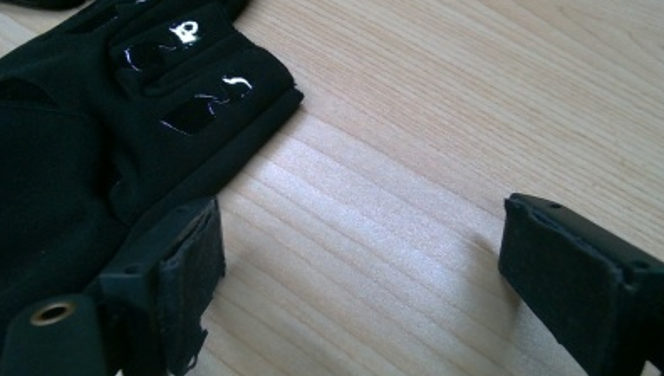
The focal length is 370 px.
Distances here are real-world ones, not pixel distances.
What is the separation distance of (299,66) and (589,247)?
11.1 cm

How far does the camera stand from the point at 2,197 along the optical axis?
0.096m

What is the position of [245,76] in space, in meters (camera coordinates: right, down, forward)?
(-0.029, -0.037, 0.121)

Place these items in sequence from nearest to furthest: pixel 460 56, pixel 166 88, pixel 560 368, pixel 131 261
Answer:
1. pixel 131 261
2. pixel 560 368
3. pixel 166 88
4. pixel 460 56

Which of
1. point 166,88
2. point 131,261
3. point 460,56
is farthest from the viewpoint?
point 460,56

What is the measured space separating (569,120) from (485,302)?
75 millimetres

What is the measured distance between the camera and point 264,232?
10.9cm

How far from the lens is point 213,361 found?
93 mm

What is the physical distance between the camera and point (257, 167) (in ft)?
0.392

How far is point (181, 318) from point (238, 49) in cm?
9.8

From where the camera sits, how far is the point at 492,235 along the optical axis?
0.361 ft

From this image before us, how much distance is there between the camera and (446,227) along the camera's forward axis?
0.111 metres

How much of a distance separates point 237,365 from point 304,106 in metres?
0.085

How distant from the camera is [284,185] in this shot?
0.116 metres

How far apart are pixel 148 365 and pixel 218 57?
10.0 centimetres

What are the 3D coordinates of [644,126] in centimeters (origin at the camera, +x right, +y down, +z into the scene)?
(11.0, -2.1, 12.8)

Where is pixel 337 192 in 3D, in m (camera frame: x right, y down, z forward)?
(0.002, 0.001, 0.116)

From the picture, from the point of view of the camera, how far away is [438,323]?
9.9 centimetres

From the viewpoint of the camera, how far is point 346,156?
122 millimetres

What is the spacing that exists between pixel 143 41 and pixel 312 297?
0.334 feet

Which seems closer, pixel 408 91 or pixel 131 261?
pixel 131 261

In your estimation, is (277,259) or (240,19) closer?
(277,259)

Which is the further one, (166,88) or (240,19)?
(240,19)
